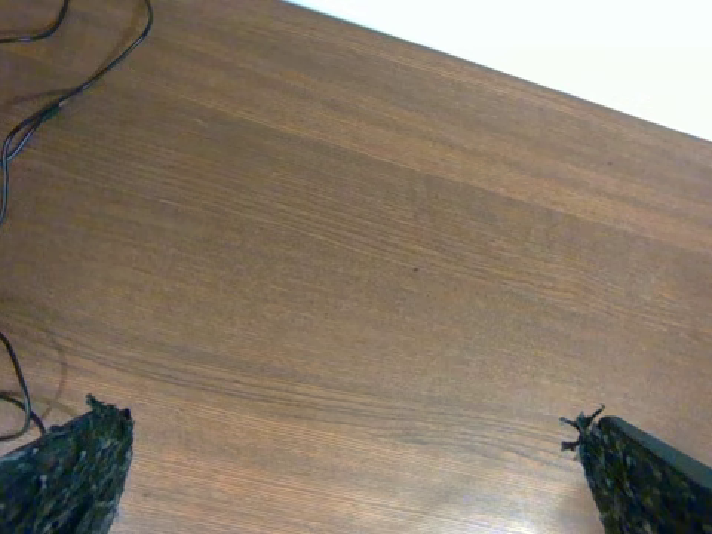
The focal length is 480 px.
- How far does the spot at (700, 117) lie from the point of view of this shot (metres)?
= 0.555
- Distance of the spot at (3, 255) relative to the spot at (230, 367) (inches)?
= 8.9
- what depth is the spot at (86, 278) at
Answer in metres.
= 0.445
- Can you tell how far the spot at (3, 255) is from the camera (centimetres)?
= 43.7
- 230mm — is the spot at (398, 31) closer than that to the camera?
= no
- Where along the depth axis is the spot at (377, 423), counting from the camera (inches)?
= 18.2
